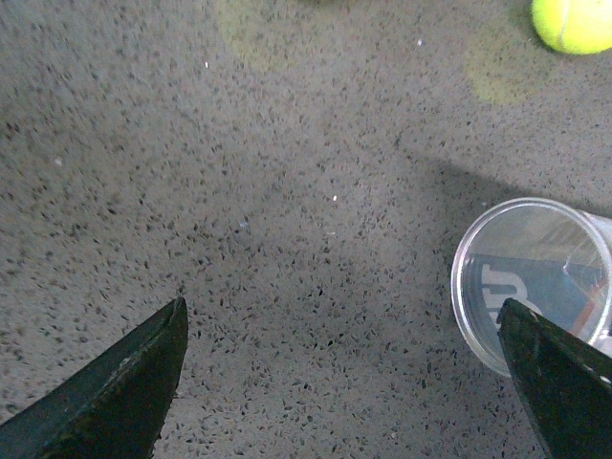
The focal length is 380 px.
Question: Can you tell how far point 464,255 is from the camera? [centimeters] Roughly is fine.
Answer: 19 cm

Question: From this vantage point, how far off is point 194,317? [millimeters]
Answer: 147 mm

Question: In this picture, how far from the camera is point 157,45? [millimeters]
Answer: 164 mm

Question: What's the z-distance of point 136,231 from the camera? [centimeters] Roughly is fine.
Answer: 15 cm

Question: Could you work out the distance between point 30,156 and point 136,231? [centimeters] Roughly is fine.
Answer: 5 cm

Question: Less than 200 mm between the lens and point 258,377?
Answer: yep

